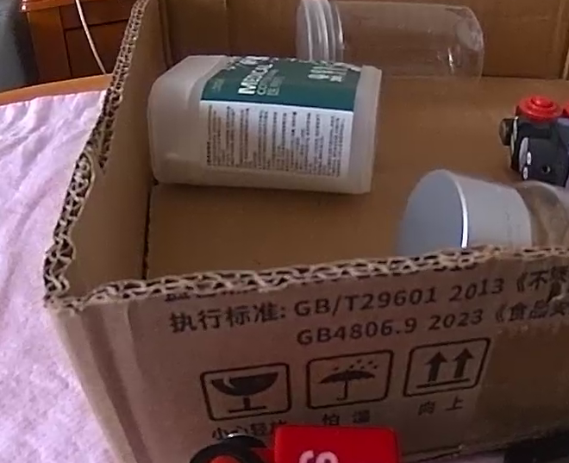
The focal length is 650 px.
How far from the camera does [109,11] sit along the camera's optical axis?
2.667 ft

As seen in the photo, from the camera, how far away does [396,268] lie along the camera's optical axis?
12.8 cm

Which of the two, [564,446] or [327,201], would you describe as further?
[327,201]

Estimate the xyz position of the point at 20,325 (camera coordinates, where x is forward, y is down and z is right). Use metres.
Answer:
(0.226, 0.032, -0.099)

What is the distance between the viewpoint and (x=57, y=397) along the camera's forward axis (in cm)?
20.0

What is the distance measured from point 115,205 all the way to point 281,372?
7.6cm

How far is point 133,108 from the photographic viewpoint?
0.754 ft

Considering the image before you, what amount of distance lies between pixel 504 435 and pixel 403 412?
39mm

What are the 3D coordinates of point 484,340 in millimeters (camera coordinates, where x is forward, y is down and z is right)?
(144, 25, 47)

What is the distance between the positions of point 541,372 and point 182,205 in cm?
14.8

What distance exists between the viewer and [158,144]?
23.5 cm

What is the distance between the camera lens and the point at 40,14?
794 mm

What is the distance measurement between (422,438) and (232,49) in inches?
9.59

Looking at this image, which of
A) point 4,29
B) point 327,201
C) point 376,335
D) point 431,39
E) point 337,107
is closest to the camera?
point 376,335

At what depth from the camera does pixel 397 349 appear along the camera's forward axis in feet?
0.465

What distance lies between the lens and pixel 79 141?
0.328m

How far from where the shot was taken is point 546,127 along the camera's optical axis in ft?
0.814

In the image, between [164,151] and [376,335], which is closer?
[376,335]

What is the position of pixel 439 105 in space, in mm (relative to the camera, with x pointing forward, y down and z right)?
(327, -68, 79)

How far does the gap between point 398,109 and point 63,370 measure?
20.5 cm

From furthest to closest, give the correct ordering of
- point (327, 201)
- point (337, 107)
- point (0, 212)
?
point (0, 212) → point (327, 201) → point (337, 107)

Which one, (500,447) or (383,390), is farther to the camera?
(500,447)

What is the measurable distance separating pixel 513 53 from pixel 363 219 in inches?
7.49
